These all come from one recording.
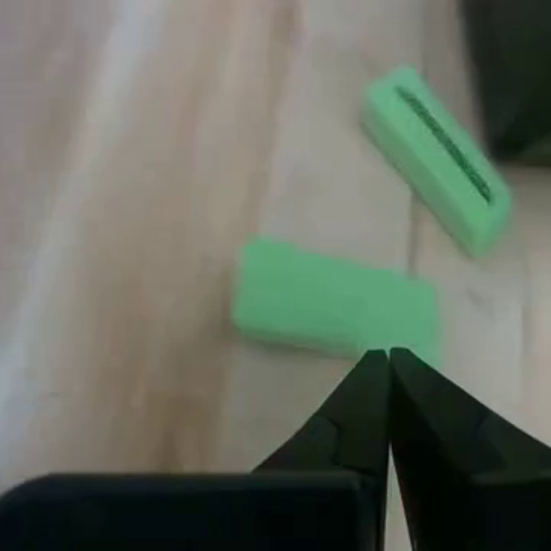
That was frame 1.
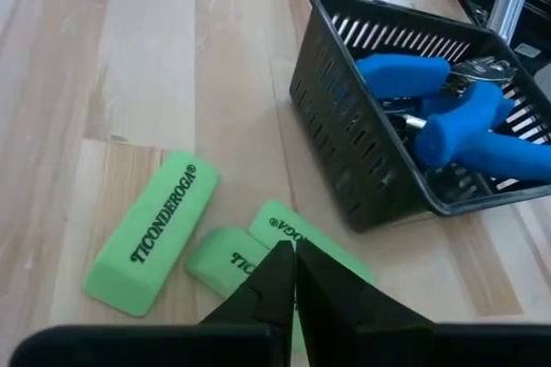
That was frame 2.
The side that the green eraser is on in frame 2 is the left.
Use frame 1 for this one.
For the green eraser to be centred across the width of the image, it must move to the left.
